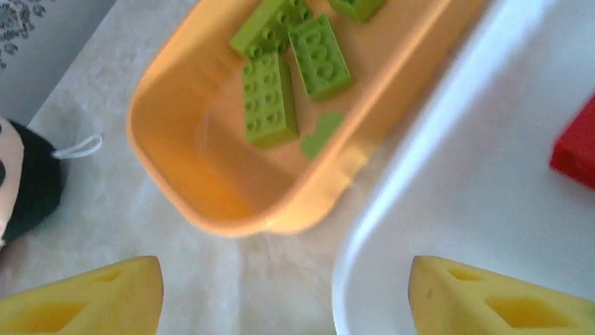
Relative to the jaws, the side-to-side position of the red brick at x=577, y=144 is 12.2 cm to the right.
Relative to the jaws, the side-to-side position of the orange-yellow tray at x=215, y=195 is 4.4 cm to the left.
Relative to the jaws, the side-to-side position of the white tray at x=431, y=206 is 7.4 cm to the right.
Only counting the approach direction, the white tray at x=431, y=206 is forward of the fingertip plane by 8.9 cm.
The axial distance from the jaws to the red brick at x=577, y=144 is 7.1 cm.
Measured along the approach axis, the fingertips are short of the orange-yellow tray at x=215, y=195 by 13.6 cm.
